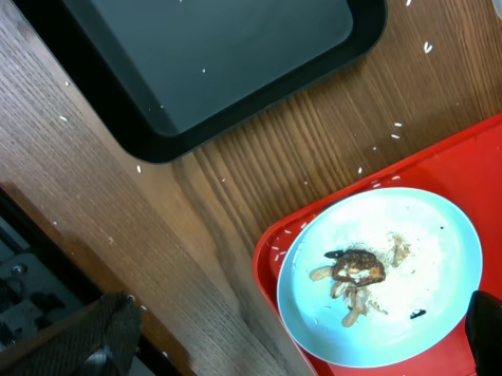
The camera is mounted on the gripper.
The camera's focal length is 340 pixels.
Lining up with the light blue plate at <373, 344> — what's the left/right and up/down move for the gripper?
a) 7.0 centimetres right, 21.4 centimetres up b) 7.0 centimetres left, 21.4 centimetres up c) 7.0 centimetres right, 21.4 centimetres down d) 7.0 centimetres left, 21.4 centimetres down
c
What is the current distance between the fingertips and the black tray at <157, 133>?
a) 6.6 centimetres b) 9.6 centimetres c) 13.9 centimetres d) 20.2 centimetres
d
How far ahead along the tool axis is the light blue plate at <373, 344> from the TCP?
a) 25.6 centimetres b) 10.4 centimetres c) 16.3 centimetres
c
